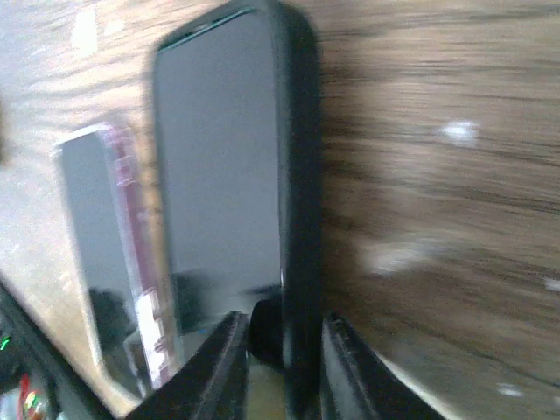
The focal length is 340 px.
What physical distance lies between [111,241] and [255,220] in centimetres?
11.4

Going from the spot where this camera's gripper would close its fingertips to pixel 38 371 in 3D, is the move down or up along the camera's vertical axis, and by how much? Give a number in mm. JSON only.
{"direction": "down", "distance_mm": 139}

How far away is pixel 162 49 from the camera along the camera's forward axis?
0.354ft

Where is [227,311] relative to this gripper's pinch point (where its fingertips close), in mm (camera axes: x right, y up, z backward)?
(-18, 2, -12)

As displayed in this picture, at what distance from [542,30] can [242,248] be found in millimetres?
80

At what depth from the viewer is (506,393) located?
76 millimetres

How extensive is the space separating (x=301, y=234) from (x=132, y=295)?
0.123 meters

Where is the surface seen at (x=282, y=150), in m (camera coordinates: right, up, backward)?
(0.001, 0.013, -0.077)

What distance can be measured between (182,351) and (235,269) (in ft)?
0.198

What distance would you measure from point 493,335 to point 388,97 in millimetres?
59

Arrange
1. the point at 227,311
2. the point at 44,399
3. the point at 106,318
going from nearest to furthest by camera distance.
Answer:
the point at 227,311, the point at 106,318, the point at 44,399

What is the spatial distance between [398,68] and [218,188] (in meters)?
0.057

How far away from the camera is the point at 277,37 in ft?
0.242

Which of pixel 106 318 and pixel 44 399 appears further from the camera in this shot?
pixel 44 399

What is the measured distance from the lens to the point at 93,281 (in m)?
0.200

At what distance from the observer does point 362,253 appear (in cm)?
9.2

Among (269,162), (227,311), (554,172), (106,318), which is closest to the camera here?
(554,172)

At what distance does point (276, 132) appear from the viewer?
8.1 cm

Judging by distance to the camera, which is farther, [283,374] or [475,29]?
[283,374]

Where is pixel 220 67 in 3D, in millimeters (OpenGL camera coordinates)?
(-16, 38, -92)

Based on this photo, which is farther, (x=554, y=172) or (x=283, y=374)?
(x=283, y=374)

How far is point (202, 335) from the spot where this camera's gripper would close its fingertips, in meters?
0.040

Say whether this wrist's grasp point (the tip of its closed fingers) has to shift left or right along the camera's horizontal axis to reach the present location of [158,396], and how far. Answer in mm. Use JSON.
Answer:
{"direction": "left", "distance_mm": 21}

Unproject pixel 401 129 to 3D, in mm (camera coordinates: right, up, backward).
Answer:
(29, 19, -79)

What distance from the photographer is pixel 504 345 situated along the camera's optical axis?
74 millimetres

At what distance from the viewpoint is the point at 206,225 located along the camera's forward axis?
0.109 m

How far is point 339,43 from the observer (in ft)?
0.277
